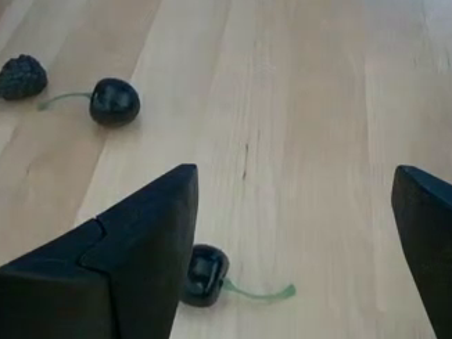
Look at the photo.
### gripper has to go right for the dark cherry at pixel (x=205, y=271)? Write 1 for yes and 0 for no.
0

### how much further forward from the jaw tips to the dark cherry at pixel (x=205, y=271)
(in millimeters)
Close to 50 mm.

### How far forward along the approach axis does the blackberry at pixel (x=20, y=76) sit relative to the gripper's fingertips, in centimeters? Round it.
Around 13 cm forward.

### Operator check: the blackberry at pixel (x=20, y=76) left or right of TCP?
Left, I think.

